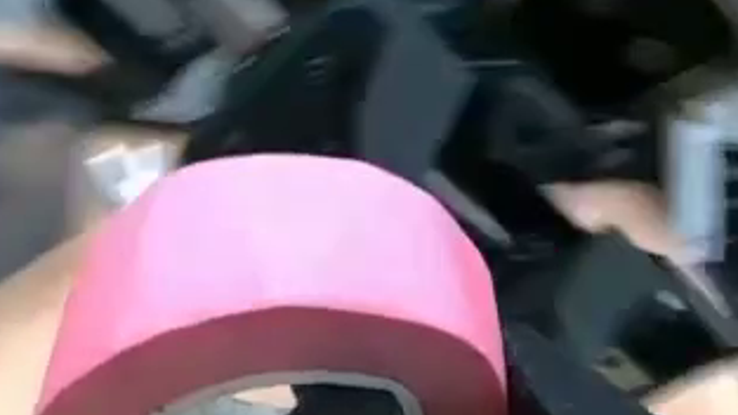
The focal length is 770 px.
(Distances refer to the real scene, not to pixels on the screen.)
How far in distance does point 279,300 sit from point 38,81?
0.65 meters

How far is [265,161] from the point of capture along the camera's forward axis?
94mm

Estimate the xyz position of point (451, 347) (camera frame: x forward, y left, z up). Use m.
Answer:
(0.083, -0.009, -0.015)

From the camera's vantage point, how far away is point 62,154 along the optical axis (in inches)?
21.06

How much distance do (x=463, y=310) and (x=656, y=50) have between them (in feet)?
0.37

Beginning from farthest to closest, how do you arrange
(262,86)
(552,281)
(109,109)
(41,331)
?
1. (109,109)
2. (41,331)
3. (552,281)
4. (262,86)

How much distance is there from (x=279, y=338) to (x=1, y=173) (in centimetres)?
53.6

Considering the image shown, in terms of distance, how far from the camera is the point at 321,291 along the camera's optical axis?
0.08m

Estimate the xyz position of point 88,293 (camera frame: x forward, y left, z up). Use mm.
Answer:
(89, 33, -10)

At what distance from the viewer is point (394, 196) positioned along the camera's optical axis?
95 millimetres

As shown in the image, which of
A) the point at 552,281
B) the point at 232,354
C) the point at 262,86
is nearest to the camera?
the point at 232,354

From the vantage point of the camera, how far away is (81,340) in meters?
0.08

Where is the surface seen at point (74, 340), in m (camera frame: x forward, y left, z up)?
(0.085, 0.033, -0.015)

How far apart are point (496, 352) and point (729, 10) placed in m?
0.11

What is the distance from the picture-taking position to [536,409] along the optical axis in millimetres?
79

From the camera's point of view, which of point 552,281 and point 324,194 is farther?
point 552,281

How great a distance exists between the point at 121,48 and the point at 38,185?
36.5 centimetres

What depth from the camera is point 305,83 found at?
143 mm

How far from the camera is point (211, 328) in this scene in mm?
79

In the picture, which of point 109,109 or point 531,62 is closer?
point 531,62

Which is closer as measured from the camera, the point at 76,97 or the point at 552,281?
the point at 552,281

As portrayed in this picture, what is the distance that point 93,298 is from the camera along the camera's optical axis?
0.286ft

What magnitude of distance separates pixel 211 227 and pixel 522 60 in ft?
0.38
